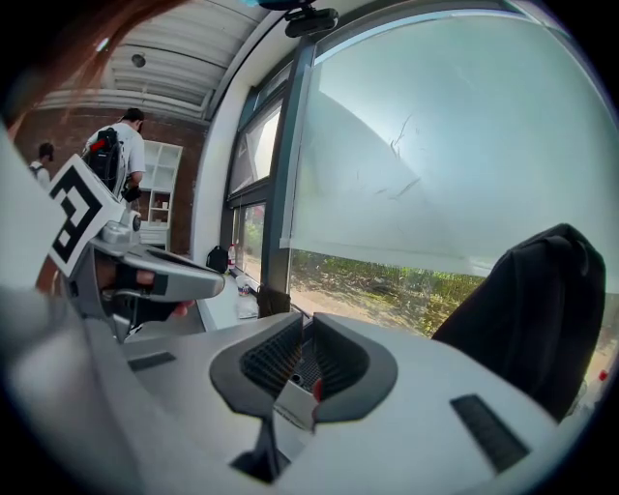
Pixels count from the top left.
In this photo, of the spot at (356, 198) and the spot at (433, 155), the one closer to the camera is the spot at (433, 155).
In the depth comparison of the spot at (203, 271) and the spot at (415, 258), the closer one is the spot at (203, 271).
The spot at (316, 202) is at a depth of 0.620 m.
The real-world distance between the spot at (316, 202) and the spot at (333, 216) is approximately 0.111 m.
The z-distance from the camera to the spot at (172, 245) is 1.818 m.
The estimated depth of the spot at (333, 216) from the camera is 0.559 m.
